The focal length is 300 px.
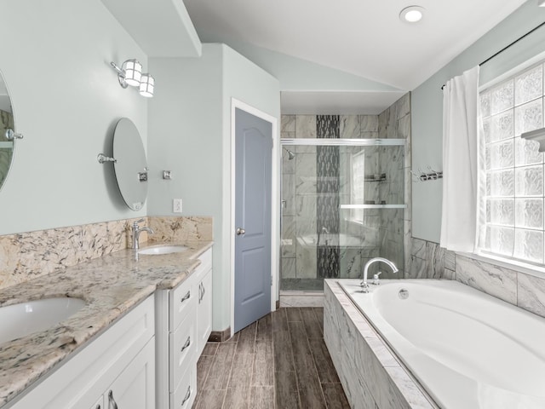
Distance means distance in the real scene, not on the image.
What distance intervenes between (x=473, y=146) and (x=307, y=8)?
65.0 inches

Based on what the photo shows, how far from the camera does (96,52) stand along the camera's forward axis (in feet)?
5.94

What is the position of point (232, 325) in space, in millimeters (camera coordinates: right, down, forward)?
(-362, 1085, 2680)

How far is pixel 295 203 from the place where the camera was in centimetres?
342

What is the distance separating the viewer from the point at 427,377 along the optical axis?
44.4 inches

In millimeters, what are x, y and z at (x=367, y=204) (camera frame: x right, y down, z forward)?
(1088, -5, 3432)

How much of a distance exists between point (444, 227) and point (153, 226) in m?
2.42

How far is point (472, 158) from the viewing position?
2172mm

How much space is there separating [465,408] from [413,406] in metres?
0.16

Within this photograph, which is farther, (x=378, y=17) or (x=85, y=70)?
(x=378, y=17)

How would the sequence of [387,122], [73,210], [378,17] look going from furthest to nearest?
[387,122], [378,17], [73,210]

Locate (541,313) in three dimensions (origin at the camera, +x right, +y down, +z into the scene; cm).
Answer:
(151, 61, 169)

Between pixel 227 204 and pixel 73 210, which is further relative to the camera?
pixel 227 204

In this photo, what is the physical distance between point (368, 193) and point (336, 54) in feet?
4.97

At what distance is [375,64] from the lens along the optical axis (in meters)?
2.99

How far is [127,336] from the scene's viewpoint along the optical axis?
101cm

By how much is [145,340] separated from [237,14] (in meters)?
2.78

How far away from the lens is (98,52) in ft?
6.00

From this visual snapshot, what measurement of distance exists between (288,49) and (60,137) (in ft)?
8.13

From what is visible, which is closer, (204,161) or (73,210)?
(73,210)

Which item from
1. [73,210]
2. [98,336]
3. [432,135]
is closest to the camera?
[98,336]

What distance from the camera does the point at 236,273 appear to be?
276 centimetres

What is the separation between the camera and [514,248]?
6.56ft
